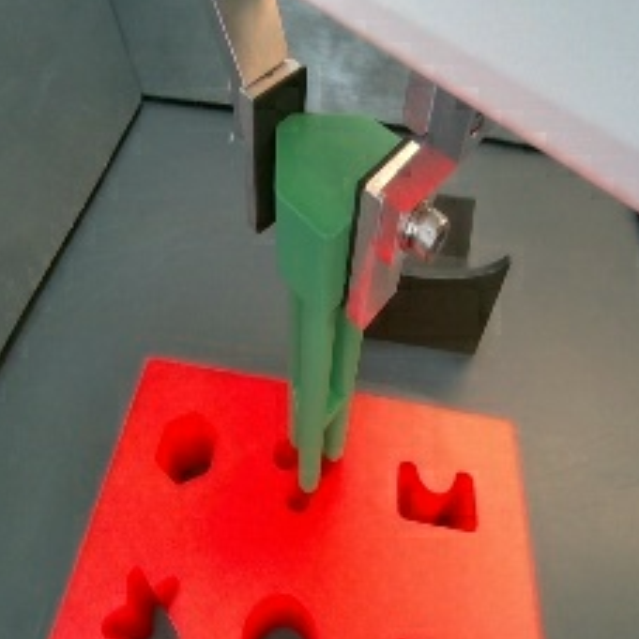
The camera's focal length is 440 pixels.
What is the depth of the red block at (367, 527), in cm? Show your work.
Actual size ≈ 22.8 cm
Edge pixels: (91, 527), (524, 527)
Size in the image = 524 - 91 = 433 px
Depth = focal length × actual size / size in the image = 440 × 22.8 / 433 = 23.2 cm
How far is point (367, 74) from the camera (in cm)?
48.3
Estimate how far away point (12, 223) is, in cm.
36.7
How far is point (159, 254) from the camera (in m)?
0.40
